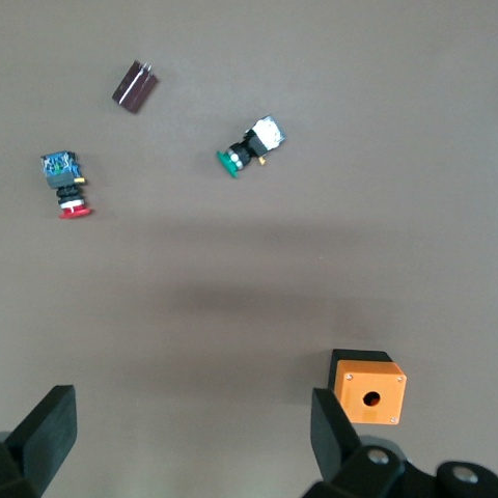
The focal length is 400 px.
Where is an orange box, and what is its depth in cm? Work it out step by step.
Position in the image: (369, 388)
Opposite edges: (368, 422), (370, 361)
Span in the image = sqrt((370 - 368)^2 + (422 - 361)^2) = 61 px
True span: about 7.7 cm
Distance from the camera = focal length * true span / span in the image = 400 * 7.7 / 61 = 50.5 cm
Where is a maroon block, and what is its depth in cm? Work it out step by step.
Position in the image: (139, 82)
Opposite edges: (123, 78), (148, 94)
Span in the image = sqrt((148 - 123)^2 + (94 - 78)^2) = 30 px
True span: about 3.3 cm
Distance from the camera = focal length * true span / span in the image = 400 * 3.3 / 30 = 44.0 cm
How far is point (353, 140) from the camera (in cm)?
48.5
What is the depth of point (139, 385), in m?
0.573
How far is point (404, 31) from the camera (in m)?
0.455
